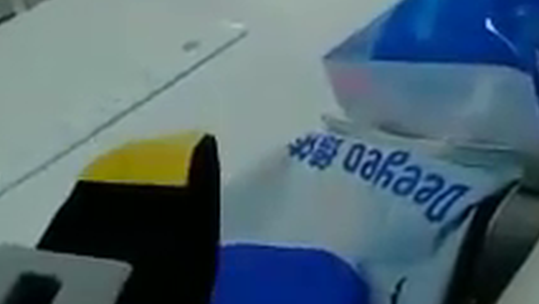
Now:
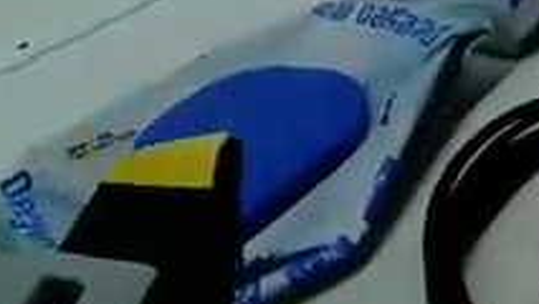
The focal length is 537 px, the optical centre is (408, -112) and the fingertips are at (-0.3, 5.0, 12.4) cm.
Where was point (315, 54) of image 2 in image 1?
[295, 222]
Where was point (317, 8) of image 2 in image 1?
[295, 146]
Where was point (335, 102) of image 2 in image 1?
[325, 294]
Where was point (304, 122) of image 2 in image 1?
out of view
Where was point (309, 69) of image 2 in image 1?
[290, 249]
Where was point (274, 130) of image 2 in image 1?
out of view
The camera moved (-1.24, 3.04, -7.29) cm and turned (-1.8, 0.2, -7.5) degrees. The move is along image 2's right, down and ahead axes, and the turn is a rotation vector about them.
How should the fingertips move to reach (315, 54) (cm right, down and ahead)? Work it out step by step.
Same point in image 1: (295, 222)
Lens distortion: too large to triangulate
Depth by eye ≈ 24.3 cm
Right of the camera ≈ -4.4 cm
Down from the camera ≈ 7.9 cm
From the fingertips = (right, down, depth) - fingertips = (-4.4, 7.9, 24.3) - (-0.3, 5.0, 12.4) = (-4.1, 2.9, 11.9) cm
Between the fingers? no
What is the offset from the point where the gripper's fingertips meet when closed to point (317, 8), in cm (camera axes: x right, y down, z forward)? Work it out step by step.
Same point in image 1: (295, 146)
Lens distortion: too large to triangulate
Depth by eye ≈ 28.1 cm
Right of the camera ≈ -4.9 cm
Down from the camera ≈ 6.5 cm
From the fingertips = (right, down, depth) - fingertips = (-4.9, 6.5, 28.1) - (-0.3, 5.0, 12.4) = (-4.6, 1.5, 15.7) cm
Between the fingers? no
